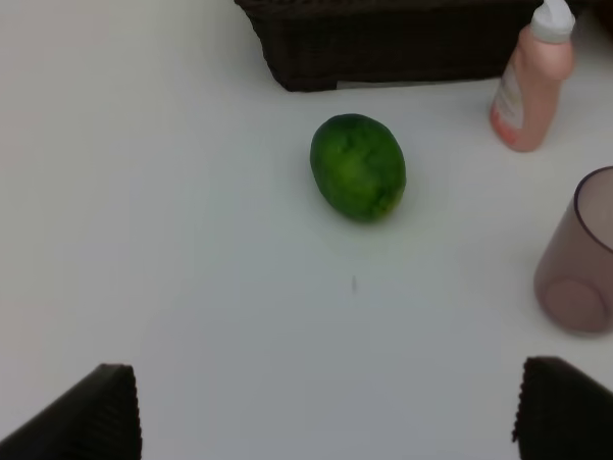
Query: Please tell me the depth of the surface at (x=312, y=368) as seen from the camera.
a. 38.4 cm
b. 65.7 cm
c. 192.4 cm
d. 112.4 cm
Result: a. 38.4 cm
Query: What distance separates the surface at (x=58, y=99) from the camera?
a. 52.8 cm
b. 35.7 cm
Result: a. 52.8 cm
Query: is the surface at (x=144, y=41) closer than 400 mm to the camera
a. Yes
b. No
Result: b. No
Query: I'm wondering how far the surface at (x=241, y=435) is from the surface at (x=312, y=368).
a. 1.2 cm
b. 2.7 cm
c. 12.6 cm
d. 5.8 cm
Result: d. 5.8 cm
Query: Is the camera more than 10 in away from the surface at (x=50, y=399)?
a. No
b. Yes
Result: b. Yes
